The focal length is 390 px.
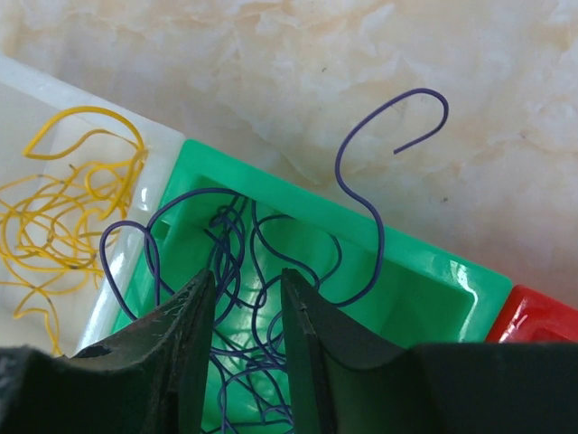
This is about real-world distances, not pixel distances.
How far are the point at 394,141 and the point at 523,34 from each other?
0.076 m

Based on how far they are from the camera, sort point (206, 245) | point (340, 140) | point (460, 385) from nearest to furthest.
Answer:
point (460, 385), point (206, 245), point (340, 140)

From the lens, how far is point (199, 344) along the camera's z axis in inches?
3.83

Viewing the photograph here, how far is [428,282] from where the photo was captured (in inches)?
5.72

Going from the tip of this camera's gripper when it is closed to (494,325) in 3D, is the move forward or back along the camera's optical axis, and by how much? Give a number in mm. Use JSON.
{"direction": "back", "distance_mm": 19}

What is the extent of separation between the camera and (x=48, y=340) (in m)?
0.236

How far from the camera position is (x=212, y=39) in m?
0.211

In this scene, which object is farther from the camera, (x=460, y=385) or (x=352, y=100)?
(x=352, y=100)

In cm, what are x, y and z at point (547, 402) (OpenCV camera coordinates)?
(2.1, 1.5, 3.2)

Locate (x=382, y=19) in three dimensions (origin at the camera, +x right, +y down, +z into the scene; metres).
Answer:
(0.046, -0.099, 0.200)

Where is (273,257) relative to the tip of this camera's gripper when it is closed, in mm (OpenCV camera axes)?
(6, 0, 65)

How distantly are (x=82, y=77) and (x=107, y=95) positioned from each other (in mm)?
20

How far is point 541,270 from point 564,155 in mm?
56

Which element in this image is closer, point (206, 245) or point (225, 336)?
point (206, 245)

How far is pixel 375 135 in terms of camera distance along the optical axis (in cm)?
20.5

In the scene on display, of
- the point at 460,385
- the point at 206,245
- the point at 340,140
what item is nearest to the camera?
the point at 460,385

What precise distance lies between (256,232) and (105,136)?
0.345 ft

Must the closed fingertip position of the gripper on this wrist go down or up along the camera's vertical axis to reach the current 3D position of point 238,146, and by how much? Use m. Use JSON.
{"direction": "up", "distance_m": 0.060}

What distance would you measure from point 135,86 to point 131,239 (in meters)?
0.117

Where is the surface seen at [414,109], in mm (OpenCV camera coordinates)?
(62, -54, 202)

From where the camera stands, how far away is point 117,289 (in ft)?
0.470

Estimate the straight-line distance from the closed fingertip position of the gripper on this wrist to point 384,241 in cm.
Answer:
5.1

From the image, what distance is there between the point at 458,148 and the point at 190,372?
17.2cm

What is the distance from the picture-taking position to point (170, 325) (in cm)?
8.6

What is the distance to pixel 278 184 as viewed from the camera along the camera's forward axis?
0.440ft

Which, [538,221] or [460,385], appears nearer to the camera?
[460,385]

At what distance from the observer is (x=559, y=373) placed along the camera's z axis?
0.112 feet
